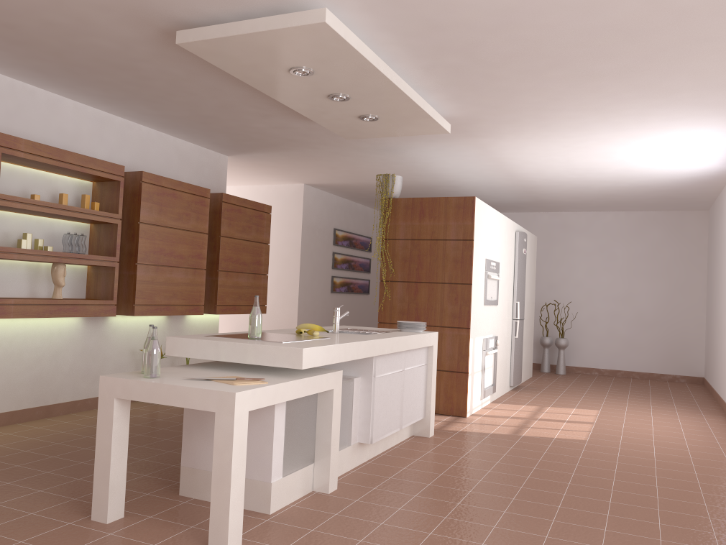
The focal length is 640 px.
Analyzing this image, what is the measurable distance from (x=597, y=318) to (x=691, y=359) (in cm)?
139

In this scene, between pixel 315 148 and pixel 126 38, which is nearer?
pixel 126 38

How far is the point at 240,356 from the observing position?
10.3ft

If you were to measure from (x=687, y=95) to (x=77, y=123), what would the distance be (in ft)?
14.9

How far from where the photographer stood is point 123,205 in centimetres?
533

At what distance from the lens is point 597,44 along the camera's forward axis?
11.5 feet

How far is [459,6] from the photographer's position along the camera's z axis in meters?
3.12

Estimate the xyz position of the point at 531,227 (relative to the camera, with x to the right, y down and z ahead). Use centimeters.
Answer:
(270, -72, 1022)

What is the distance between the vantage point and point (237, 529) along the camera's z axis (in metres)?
2.62

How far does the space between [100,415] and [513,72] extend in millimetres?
3064

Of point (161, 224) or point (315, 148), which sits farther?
point (315, 148)

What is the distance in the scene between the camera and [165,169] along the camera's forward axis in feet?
19.8

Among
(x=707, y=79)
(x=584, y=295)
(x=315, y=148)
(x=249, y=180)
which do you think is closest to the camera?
(x=707, y=79)

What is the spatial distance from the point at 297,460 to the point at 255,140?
3.72 meters

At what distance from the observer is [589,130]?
5255mm

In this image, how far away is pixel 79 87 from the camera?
471cm

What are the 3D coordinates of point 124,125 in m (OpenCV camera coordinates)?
(-2.08, -1.28, 5.56)

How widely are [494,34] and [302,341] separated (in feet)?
6.39

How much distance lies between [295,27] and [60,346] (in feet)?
10.8

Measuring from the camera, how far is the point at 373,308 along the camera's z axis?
35.4ft

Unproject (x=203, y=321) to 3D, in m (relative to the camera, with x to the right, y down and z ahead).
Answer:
(-1.66, 0.51, 6.64)

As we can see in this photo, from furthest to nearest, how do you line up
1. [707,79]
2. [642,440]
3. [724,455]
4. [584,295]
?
[584,295] > [642,440] > [724,455] > [707,79]

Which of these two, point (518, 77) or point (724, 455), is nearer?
point (518, 77)
